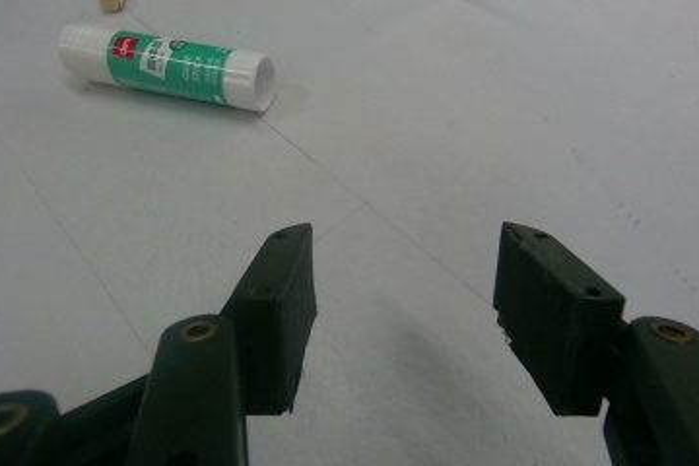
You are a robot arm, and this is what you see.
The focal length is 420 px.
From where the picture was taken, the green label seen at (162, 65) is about 18 cm away.
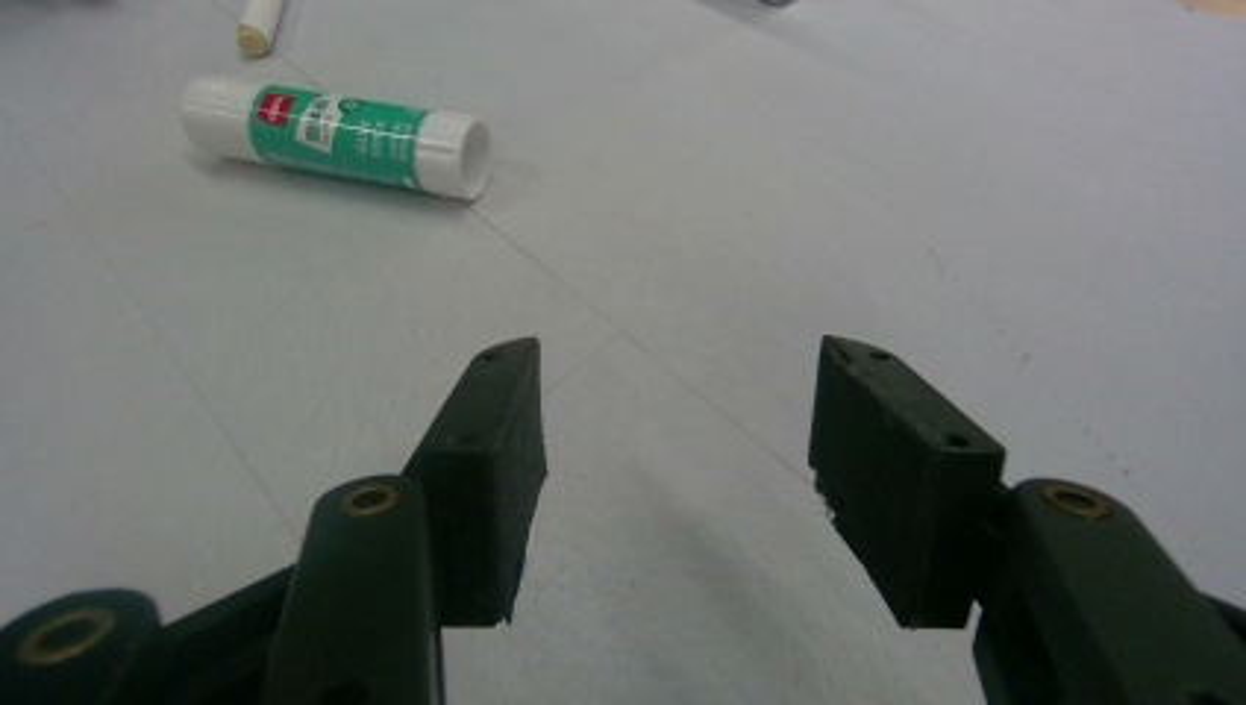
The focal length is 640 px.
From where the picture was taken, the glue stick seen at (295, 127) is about 19 cm away.
